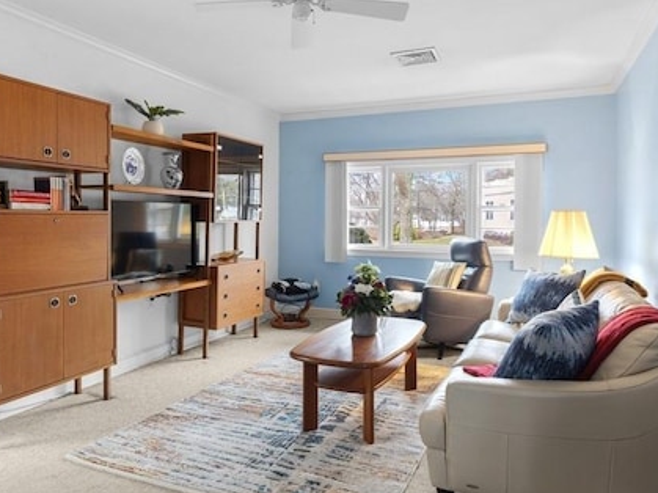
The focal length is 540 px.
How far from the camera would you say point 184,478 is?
2493 millimetres

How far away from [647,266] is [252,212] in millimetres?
3543

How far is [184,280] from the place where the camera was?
4568mm

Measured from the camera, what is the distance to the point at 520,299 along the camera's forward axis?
13.3 ft

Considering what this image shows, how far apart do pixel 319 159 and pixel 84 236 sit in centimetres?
358

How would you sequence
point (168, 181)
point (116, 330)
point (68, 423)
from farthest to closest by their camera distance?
point (168, 181), point (116, 330), point (68, 423)

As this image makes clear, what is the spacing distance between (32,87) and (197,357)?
2.54 meters

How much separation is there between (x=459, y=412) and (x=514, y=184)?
4054mm

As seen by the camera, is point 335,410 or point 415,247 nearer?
point 335,410

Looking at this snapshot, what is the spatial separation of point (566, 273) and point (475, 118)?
2326 mm

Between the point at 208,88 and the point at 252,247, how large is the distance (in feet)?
5.73

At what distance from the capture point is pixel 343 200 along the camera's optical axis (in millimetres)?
6336

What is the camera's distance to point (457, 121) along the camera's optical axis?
5791 mm

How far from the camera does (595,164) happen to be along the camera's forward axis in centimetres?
529

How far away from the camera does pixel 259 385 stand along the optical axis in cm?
386

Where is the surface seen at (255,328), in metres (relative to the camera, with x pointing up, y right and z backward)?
(-0.84, -0.74, -5.46)

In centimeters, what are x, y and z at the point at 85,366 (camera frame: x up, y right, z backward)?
(-74, -150, -334)

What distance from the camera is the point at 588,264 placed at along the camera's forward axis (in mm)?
5435

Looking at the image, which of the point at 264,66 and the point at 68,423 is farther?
the point at 264,66

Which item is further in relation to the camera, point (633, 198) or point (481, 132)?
point (481, 132)

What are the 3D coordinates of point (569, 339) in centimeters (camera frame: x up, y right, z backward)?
(-35, 90, -200)

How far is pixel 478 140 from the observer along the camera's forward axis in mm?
5702

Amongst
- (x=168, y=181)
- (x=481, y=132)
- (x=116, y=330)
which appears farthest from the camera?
(x=481, y=132)
